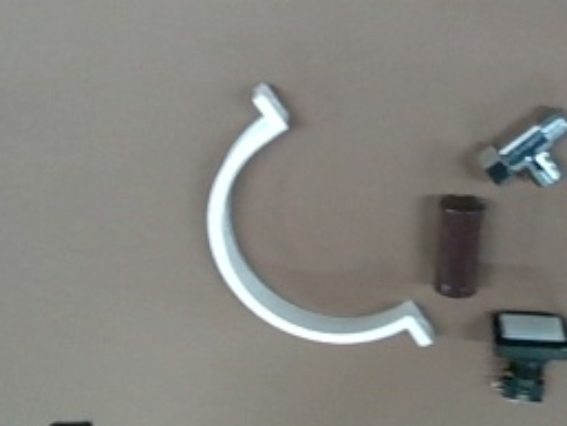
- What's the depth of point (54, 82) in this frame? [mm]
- 556 mm.
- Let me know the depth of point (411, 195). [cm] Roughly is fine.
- Estimated at 55 cm.
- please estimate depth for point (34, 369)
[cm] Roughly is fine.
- I'd estimate 64 cm.
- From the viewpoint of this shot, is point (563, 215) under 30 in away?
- yes
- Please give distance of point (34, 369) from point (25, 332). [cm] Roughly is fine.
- 3 cm or so.
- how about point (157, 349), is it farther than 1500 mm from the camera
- no
